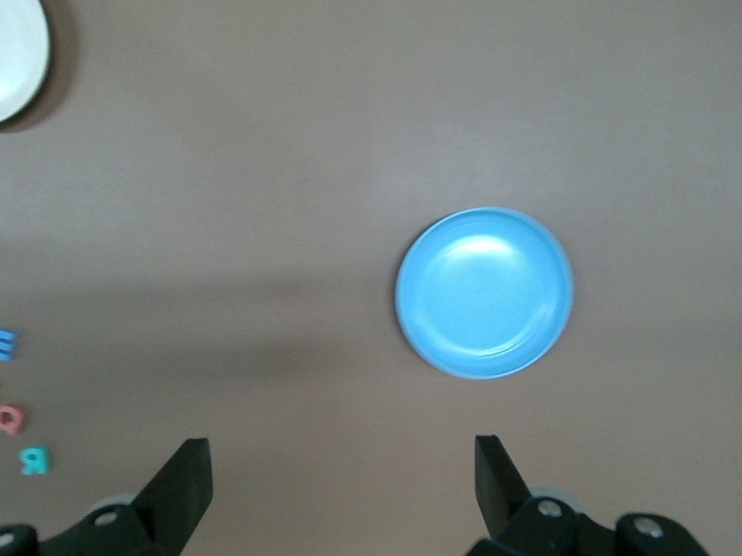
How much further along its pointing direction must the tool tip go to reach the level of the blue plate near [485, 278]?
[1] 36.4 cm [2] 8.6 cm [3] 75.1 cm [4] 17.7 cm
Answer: [1] 36.4 cm
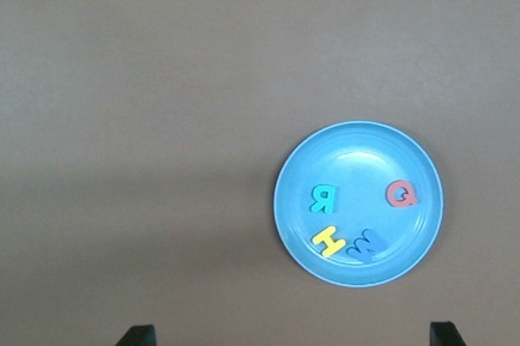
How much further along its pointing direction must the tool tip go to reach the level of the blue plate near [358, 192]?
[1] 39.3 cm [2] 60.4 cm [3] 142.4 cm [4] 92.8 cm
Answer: [1] 39.3 cm
